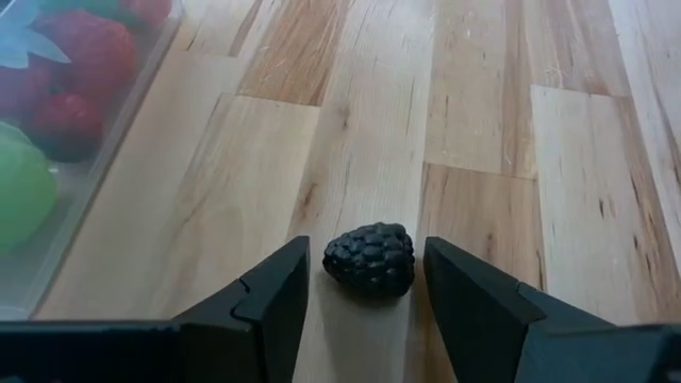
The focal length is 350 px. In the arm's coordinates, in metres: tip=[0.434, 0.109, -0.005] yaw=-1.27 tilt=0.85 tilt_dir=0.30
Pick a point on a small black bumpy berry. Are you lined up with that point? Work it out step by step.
Small black bumpy berry: at (370, 261)
Where the gripper would land, going straight down: (375, 255)
Error right in the image ≈ -0.002 m
Error up in the image ≈ -0.004 m
Image right, in the arm's axes = (cos(yaw), sin(yaw)) = (cos(-1.27), sin(-1.27)) = (0.296, -0.955)
Image up, in the arm's axes = (-sin(yaw), cos(yaw)) = (0.955, 0.296)
Move = error right * image right + error up * image up = -0.002 * (0.296, -0.955) + (-0.004) * (0.955, 0.296) = (-0.004, 0.001) m
Goal = tip + move = (0.434, 0.109) + (-0.004, 0.001) = (0.430, 0.110) m
Distance to move = sqrt((-0.004)^2 + 0.001^2) = 0.004 m
Lined up (within 0.02 m)? 0.004 < 0.02, so yes
